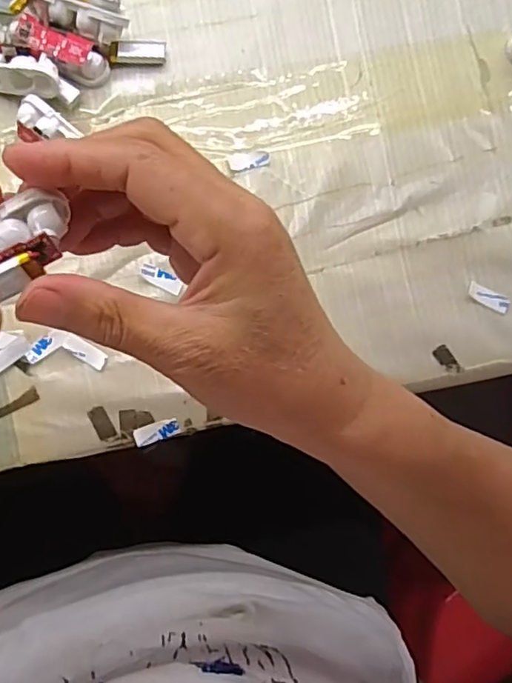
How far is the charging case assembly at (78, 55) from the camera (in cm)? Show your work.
Edge pixels: (8, 29), (165, 63)
Real size ≈ 9.7 cm
Size in pixels = √((165 - 8)² + (63 - 29)²) = 161 px
Focal length ≈ 590 px
Depth = focal length × real size / size in pixels = 590 × 9.7 / 161 = 35.5 cm
